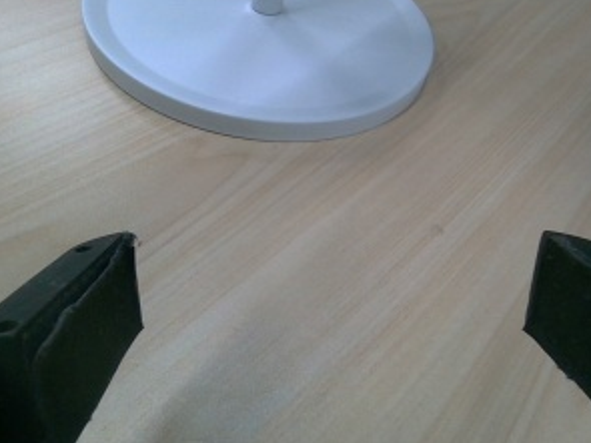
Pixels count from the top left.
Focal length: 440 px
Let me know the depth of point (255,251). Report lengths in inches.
7.0 inches
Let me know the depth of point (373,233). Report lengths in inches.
7.6 inches
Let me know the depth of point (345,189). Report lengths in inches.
8.1 inches
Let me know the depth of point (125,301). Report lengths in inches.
3.4 inches
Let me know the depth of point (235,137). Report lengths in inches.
8.3 inches
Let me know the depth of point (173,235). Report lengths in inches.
6.9 inches
